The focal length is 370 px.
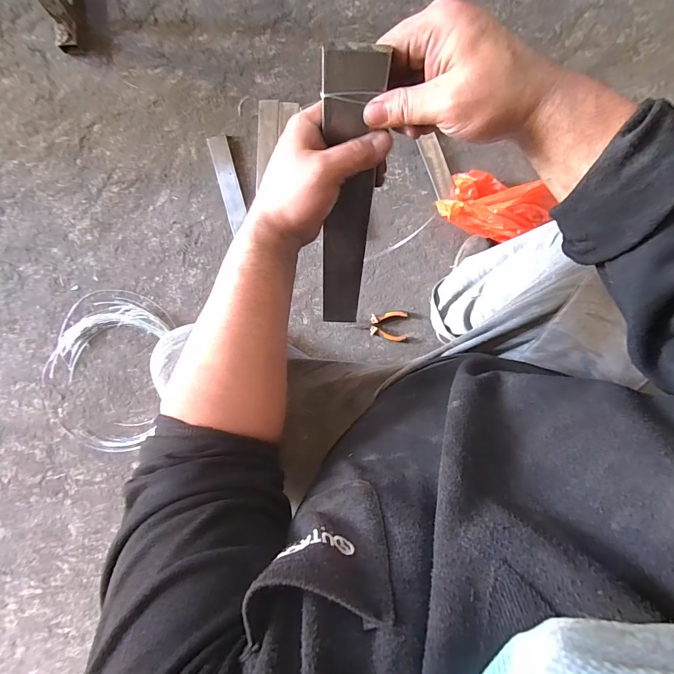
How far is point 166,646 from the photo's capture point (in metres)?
0.188

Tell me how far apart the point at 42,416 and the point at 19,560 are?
369mm

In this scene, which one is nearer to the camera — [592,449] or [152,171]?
[592,449]

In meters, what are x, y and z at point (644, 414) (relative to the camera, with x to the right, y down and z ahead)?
(0.205, 0.052, 0.245)

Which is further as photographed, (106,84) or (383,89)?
(106,84)

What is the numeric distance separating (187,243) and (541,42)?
3.246 feet

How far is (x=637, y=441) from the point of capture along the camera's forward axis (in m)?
0.218

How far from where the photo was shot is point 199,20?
0.892 metres

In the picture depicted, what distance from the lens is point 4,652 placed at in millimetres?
944

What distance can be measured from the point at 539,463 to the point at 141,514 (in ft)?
0.929

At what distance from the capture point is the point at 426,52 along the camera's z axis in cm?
26.0

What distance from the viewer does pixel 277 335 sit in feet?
1.151

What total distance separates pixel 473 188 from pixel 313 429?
0.713m

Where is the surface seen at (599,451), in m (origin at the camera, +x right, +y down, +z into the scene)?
(0.164, 0.071, 0.230)

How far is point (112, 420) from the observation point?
89.4 centimetres

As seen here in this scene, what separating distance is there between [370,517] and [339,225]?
0.282m

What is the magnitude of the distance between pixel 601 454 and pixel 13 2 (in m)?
1.430

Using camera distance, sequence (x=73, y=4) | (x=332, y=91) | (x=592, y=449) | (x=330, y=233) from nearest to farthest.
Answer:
(x=592, y=449) < (x=332, y=91) < (x=330, y=233) < (x=73, y=4)

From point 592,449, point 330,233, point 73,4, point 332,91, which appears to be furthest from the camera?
point 73,4

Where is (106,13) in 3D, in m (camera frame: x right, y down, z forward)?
(-0.555, -0.778, 0.888)

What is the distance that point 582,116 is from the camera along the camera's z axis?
0.830 feet

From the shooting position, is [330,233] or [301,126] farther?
[330,233]

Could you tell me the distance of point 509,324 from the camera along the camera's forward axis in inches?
18.32
